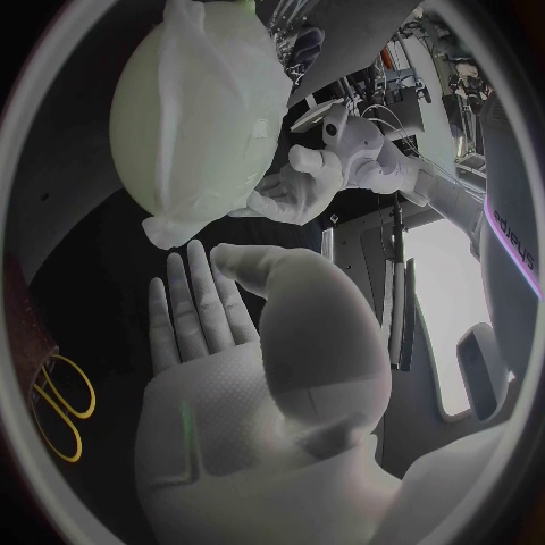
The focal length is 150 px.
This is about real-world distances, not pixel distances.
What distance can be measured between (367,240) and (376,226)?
1.016 feet

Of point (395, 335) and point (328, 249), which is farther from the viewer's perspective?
point (328, 249)

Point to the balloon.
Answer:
[135,119]

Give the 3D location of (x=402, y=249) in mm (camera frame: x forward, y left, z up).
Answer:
(512, -582, 80)

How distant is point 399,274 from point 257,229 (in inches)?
36.88

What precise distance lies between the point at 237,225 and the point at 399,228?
909 millimetres

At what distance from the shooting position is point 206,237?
2.378ft

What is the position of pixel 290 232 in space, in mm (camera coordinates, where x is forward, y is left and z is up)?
(1629, -235, 348)

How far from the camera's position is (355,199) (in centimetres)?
242.0

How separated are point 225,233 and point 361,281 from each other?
1.700 metres

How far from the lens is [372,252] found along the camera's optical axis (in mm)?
1868

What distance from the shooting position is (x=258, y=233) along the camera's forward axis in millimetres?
1151

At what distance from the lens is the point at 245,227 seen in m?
1.038

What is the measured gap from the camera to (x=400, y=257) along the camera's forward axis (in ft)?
1.683

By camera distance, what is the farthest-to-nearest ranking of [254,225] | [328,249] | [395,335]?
[328,249] → [254,225] → [395,335]

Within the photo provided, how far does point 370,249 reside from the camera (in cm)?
192.5

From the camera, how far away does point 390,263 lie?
1.802 ft
